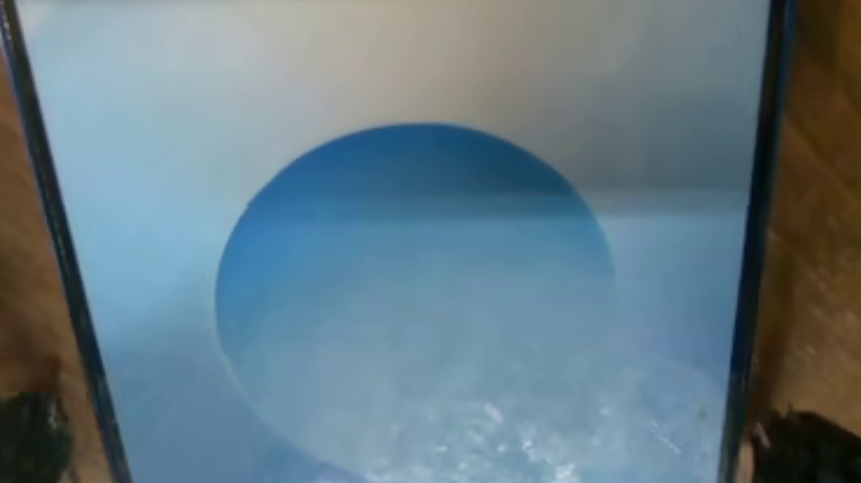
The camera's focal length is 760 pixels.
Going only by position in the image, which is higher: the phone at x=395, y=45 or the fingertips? the phone at x=395, y=45
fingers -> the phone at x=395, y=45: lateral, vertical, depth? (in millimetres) left: 2 millimetres / up: 50 millimetres / forward: 5 millimetres
